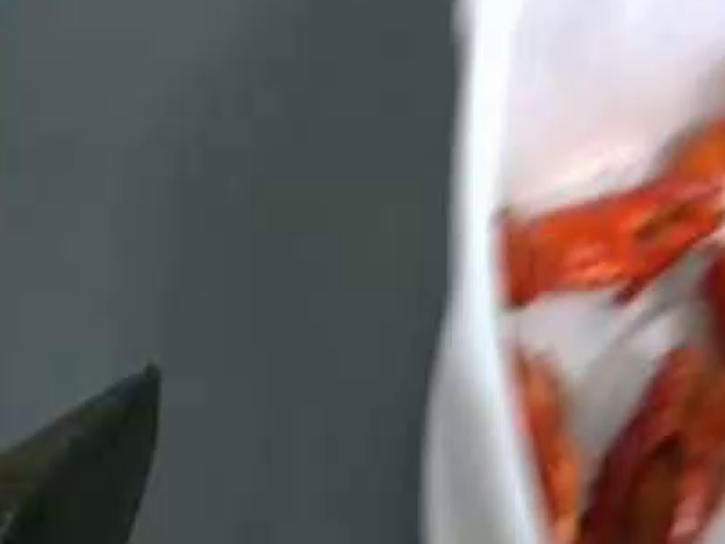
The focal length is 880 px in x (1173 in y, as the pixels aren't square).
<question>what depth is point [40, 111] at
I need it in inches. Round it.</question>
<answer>I'd estimate 9 inches.</answer>
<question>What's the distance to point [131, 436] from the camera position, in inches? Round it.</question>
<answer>I'd say 5 inches.</answer>
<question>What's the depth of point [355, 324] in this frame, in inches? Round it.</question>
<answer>9 inches, roughly.</answer>
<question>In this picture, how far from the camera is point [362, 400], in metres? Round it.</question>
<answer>About 0.22 metres.</answer>
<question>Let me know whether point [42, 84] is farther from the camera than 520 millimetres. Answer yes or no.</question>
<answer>No.</answer>
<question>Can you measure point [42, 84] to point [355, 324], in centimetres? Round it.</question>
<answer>About 9 centimetres apart.</answer>
